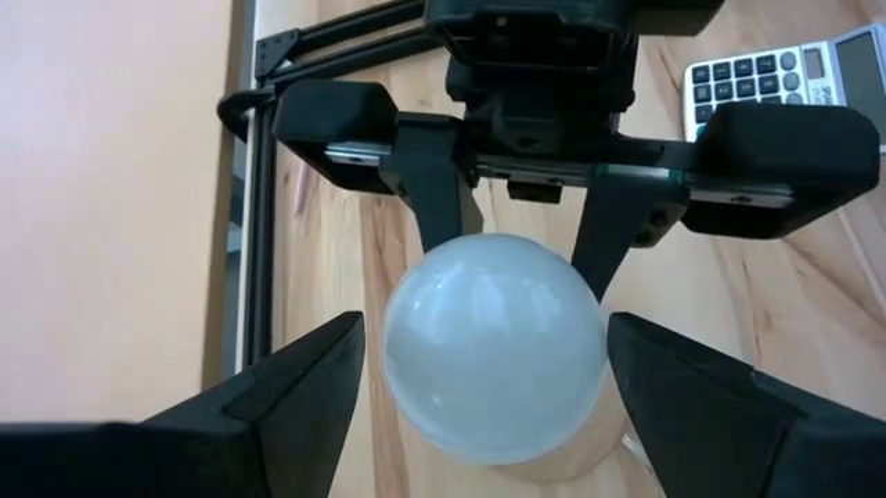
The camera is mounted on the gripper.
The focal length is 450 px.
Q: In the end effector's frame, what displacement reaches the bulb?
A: right by 0.1 cm, then down by 0.3 cm, then forward by 0.1 cm
